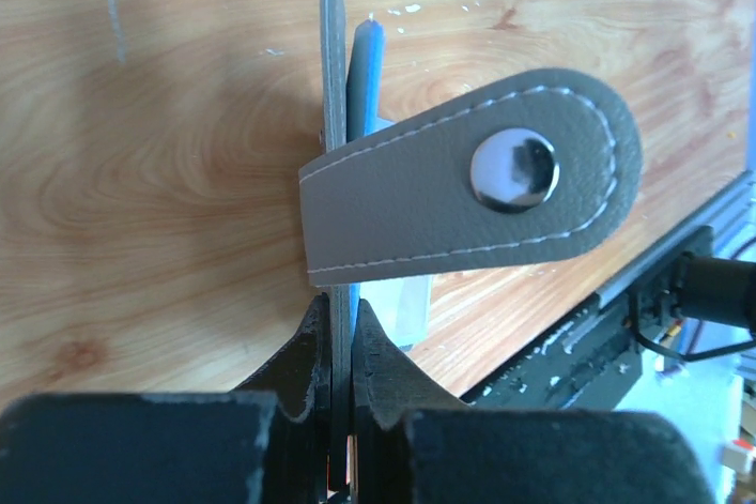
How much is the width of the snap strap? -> 0.9 in
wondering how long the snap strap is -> 2.1 in
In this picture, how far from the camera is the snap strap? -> 2.5 in
